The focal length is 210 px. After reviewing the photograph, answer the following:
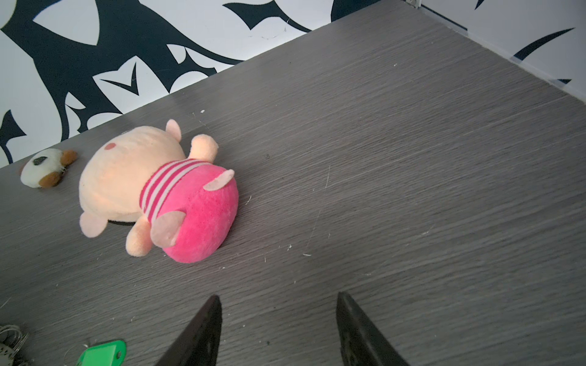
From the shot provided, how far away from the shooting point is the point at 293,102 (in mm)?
309

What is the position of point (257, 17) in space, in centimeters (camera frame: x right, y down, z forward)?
(-4.5, -31.2, 40.6)

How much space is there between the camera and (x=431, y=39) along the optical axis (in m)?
0.297

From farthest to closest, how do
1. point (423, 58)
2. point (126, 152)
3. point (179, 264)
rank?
point (423, 58), point (179, 264), point (126, 152)

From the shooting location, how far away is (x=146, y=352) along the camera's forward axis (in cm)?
18.5

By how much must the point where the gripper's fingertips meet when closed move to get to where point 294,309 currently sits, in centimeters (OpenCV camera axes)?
(1.3, 4.6, 7.5)

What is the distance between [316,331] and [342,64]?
1.114ft

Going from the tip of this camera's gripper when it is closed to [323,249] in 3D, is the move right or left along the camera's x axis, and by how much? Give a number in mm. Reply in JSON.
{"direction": "right", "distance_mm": 40}

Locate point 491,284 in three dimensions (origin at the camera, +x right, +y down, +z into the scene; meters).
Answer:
(0.149, 0.065, 0.144)

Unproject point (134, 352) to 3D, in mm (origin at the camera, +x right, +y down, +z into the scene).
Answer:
(-134, 144, 188)

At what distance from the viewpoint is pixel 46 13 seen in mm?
344

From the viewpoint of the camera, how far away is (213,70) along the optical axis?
0.459 m

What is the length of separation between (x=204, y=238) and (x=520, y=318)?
228 millimetres

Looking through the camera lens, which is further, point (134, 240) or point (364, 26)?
point (364, 26)

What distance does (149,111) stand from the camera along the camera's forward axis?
0.424 meters

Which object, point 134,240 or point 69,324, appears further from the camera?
point 69,324

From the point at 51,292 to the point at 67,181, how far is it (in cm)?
21.0

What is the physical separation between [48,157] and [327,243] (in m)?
0.514

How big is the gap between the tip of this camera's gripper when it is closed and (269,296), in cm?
9.5

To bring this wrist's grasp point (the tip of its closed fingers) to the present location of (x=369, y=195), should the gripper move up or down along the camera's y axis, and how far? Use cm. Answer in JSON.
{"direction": "up", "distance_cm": 4.1}

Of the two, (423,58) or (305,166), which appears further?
(423,58)

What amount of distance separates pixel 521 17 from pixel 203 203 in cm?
45.6

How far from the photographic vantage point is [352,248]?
181mm

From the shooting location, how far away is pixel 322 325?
159mm

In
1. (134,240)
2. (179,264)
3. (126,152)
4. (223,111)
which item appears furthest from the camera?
(223,111)

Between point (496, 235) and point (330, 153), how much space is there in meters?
0.154

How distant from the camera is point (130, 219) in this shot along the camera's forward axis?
21.6 centimetres
